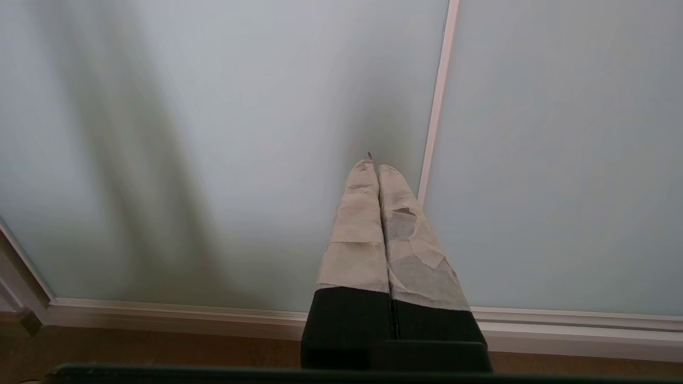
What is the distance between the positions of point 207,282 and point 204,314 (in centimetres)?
10.4

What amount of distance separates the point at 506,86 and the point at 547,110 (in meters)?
0.074

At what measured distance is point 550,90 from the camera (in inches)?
18.36

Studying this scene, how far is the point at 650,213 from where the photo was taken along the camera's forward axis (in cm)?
57.5

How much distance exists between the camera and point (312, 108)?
0.496 meters

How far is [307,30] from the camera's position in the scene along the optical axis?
1.441 ft

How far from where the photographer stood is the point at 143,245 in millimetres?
670

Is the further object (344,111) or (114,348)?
(114,348)

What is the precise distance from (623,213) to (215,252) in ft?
2.405

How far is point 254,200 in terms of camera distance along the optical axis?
59.4 centimetres

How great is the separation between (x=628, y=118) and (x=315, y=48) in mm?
448

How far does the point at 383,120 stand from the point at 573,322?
648 millimetres

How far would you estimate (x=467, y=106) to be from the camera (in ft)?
1.590

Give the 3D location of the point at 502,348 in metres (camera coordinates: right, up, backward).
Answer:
(0.367, -0.359, -0.790)

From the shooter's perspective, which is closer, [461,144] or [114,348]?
[461,144]

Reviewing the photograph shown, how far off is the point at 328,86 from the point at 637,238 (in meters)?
0.607

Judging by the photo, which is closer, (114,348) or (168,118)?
(168,118)

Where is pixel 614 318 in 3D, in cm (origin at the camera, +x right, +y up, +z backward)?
(59.5, -27.6, -74.8)

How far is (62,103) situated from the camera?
513 millimetres

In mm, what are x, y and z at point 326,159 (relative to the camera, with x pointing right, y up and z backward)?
(-26, 53, -541)

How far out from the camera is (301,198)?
23.10 inches
